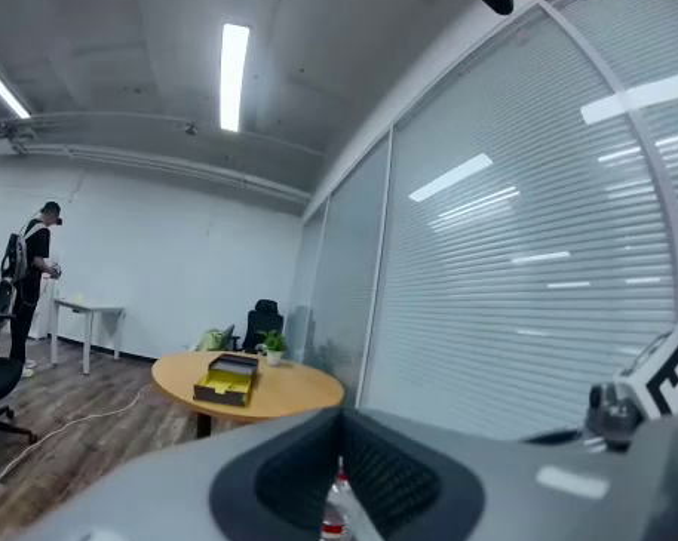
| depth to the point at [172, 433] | 3.8 feet |
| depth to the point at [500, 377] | 1.6 feet |
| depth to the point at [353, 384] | 3.8 feet |
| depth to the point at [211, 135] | 9.4 feet |
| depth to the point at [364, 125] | 6.2 feet |
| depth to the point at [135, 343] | 7.9 feet |
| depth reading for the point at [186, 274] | 9.4 feet |
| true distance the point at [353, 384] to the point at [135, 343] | 10.8 feet |
